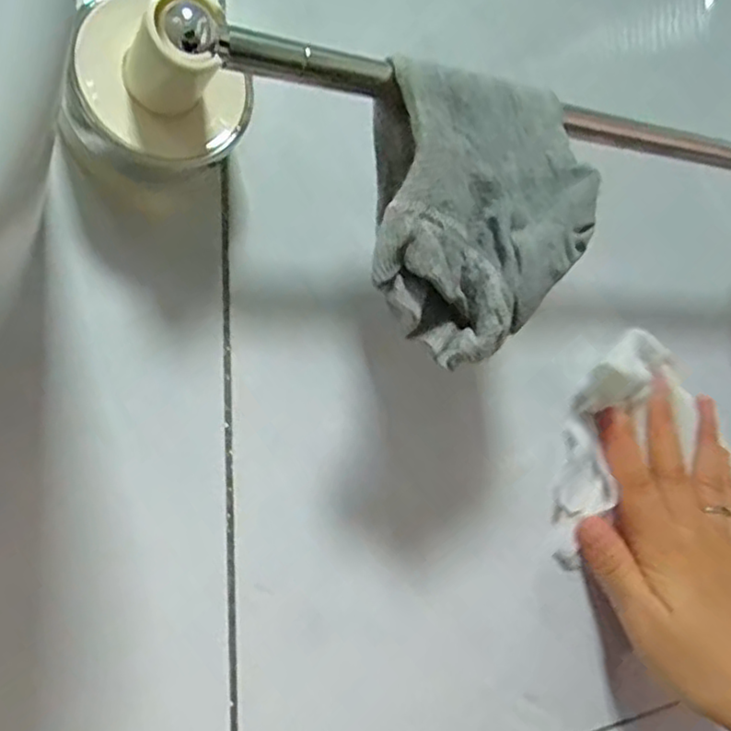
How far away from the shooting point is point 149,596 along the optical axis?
0.240 m

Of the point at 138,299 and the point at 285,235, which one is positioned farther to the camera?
the point at 285,235

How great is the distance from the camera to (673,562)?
31.4 centimetres

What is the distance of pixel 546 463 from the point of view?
325 millimetres

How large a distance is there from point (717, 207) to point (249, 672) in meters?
0.340

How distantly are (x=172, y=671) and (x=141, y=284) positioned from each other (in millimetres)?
138

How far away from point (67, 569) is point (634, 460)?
0.251 m

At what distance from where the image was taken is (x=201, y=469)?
25.0 centimetres

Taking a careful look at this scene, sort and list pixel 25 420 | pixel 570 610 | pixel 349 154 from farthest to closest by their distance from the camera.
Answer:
1. pixel 570 610
2. pixel 349 154
3. pixel 25 420

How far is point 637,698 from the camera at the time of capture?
343mm

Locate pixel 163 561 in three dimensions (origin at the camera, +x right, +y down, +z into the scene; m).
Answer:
(-0.072, 0.069, 0.242)

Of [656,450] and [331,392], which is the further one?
[656,450]

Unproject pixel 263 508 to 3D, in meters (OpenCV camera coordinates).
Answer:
(-0.039, 0.055, 0.260)

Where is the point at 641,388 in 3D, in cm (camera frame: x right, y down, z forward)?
(13.2, 1.1, 32.8)

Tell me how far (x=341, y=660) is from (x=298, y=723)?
0.089 feet

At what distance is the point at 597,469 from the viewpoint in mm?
331

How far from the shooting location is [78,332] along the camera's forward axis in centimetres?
23.2

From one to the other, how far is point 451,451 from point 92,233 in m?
0.171

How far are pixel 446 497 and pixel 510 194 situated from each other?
0.138 meters

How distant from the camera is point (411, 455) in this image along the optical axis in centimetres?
29.3

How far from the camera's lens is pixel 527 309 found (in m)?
0.222

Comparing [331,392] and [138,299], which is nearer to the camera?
[138,299]

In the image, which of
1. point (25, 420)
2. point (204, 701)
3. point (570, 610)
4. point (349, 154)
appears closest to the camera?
point (25, 420)
